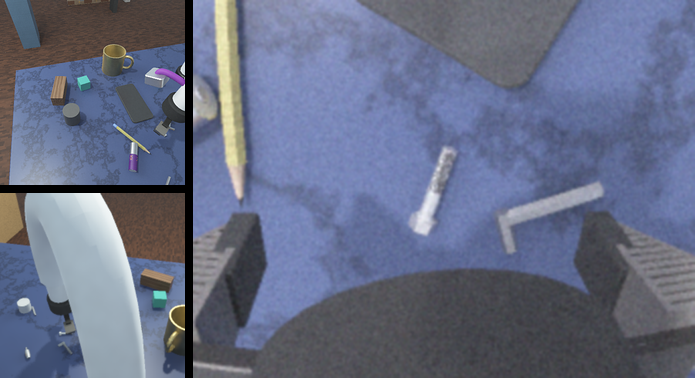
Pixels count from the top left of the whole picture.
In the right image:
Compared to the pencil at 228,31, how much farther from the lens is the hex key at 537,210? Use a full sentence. The hex key at 537,210 is farther from the camera than the pencil at 228,31 by 4 centimetres.
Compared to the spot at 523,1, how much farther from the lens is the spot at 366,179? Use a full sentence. The spot at 366,179 is farther from the camera than the spot at 523,1 by 3 centimetres.
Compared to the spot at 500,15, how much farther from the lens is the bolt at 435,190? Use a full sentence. The bolt at 435,190 is farther from the camera than the spot at 500,15 by 3 centimetres.
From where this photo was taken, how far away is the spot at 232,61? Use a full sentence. The spot at 232,61 has a depth from the camera of 15 centimetres.
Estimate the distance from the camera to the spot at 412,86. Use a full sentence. Judging by eye, the spot at 412,86 is 17 centimetres from the camera.
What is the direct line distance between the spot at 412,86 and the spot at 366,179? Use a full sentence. The Euclidean distance from the spot at 412,86 to the spot at 366,179 measures 4 centimetres.
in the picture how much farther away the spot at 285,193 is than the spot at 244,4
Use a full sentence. Along the viewing axis, the spot at 285,193 lies beyond the spot at 244,4 by 3 centimetres.
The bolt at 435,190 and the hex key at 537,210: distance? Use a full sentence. The vector from the bolt at 435,190 to the hex key at 537,210 has a length of 4 centimetres.
